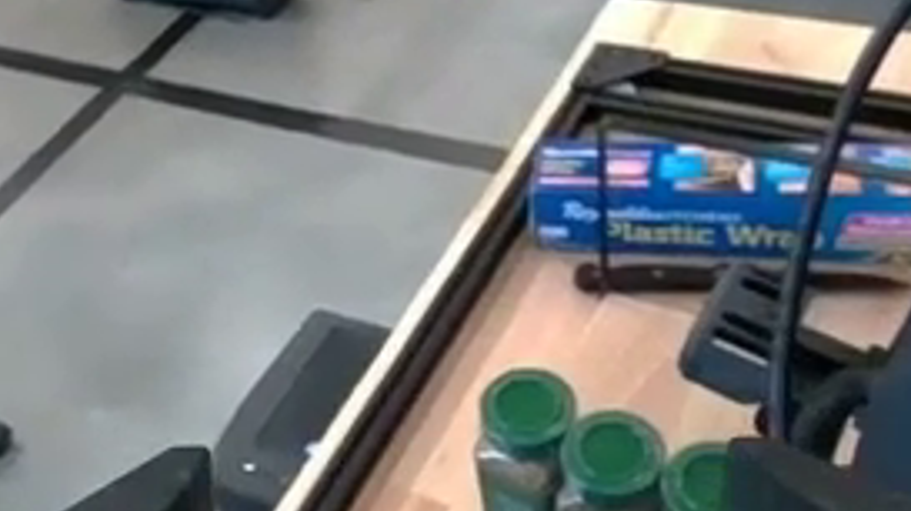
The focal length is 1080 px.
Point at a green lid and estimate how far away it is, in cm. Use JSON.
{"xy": [609, 452], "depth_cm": 46.8}
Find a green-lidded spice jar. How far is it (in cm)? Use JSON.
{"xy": [528, 405], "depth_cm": 48.5}
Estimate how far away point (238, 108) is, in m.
2.379
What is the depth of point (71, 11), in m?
2.823
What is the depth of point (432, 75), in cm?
234.6
